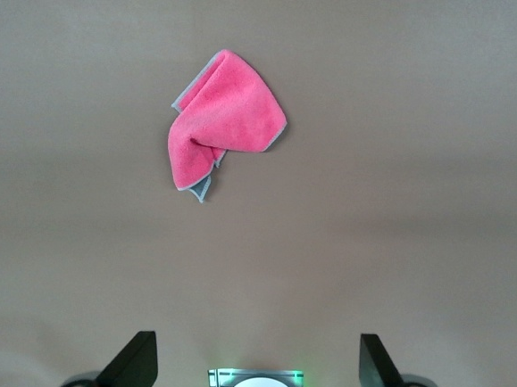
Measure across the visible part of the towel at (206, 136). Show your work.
Physical span ~ 18.8 cm
Edge pixels: (171, 171), (263, 80)
Span in pixels = sqrt((263 - 171)**2 + (171 - 80)**2) = 129 px
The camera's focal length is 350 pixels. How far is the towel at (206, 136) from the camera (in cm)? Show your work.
Depth = focal length * physical span / span in pixels = 350 * 18.8 / 129 = 51.0 cm
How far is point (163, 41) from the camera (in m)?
0.481
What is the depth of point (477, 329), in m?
0.662
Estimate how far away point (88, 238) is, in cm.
59.4
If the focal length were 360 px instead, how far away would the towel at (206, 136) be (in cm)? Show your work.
Depth = focal length * physical span / span in pixels = 360 * 18.8 / 129 = 52.5 cm
